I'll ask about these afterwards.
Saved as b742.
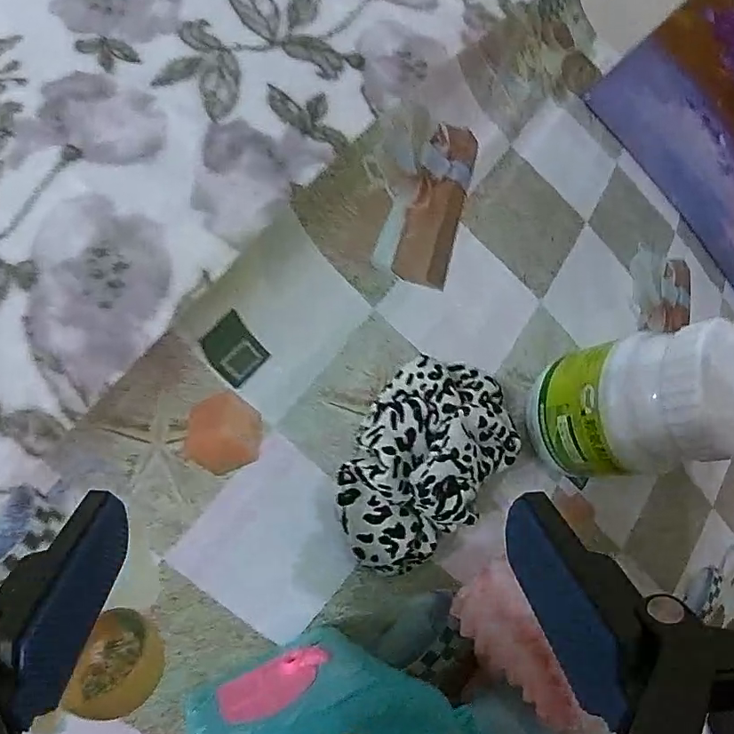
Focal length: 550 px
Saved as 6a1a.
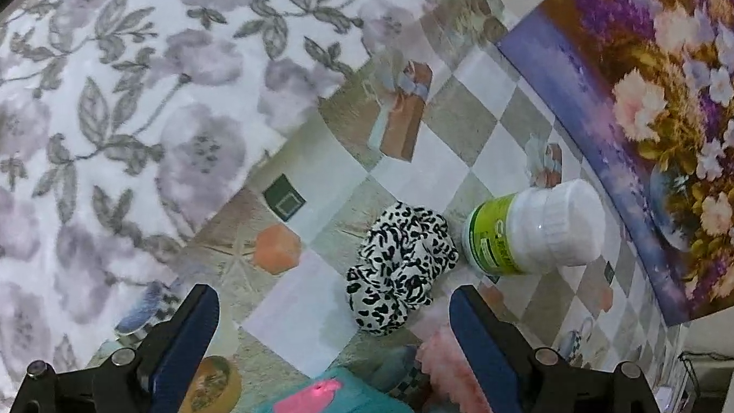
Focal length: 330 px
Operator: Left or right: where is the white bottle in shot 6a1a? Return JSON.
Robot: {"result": "right"}
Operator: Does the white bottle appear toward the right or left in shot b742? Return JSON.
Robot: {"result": "right"}
